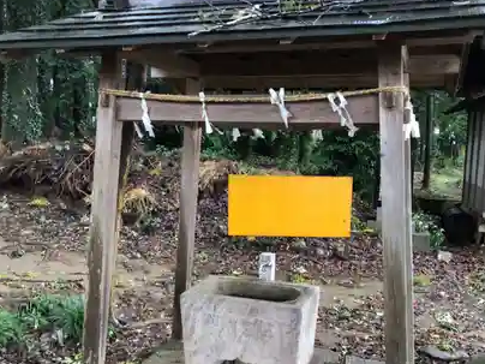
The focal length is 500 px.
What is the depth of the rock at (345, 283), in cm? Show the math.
Endpoints: (337, 283), (357, 283)
Physical size ≈ 34.1 cm
Size in pixels = 357 − 337 = 20 px
Distance from the camera = focal length × physical size ÷ size in pixels = 500 × 34.1 ÷ 20 = 852.5 cm
